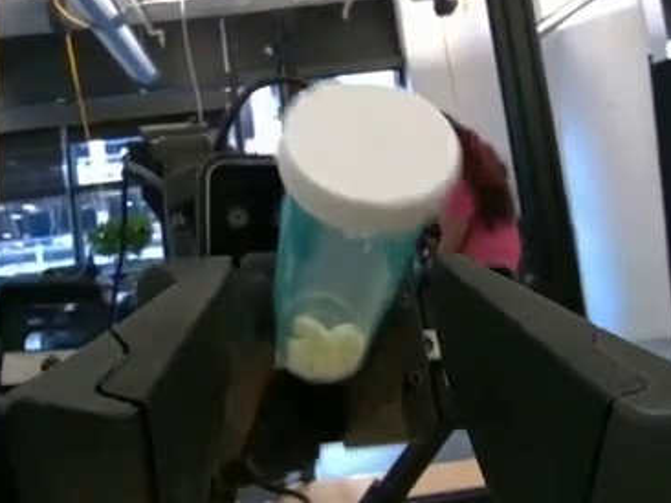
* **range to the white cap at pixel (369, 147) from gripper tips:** 39 millimetres
